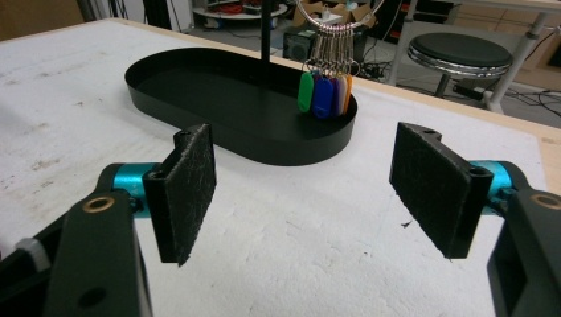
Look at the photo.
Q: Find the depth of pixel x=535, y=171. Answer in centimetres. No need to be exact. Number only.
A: 28
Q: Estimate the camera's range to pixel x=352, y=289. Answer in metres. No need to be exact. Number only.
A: 0.18
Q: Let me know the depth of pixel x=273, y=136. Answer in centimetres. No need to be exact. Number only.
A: 30
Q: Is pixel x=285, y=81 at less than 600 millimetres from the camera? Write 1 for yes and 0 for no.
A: 1
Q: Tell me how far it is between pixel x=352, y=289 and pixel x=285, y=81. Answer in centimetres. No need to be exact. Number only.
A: 28
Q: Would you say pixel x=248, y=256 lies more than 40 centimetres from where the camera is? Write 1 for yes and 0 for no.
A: 0
